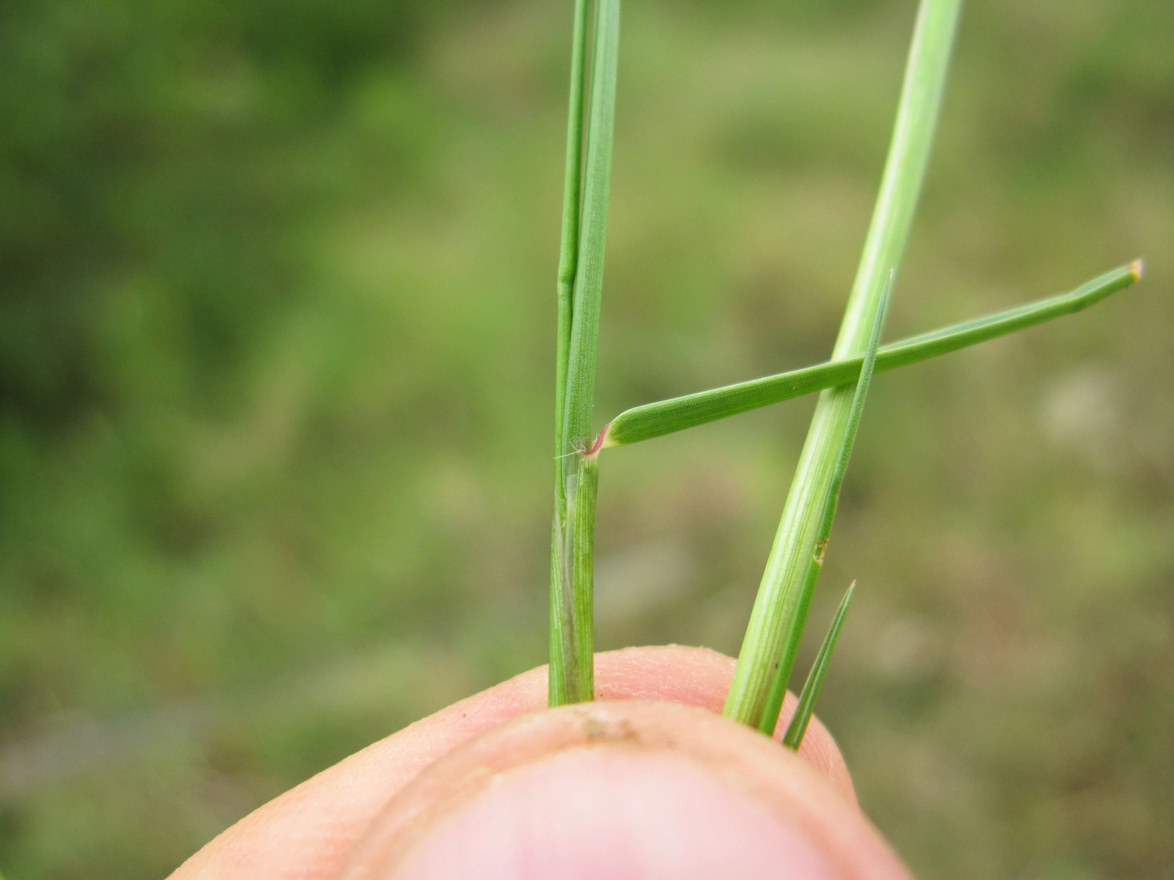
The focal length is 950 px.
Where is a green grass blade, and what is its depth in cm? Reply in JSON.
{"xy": [848, 369], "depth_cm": 3.3}
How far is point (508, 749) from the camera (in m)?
0.03
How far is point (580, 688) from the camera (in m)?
0.03
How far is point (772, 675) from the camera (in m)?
0.03
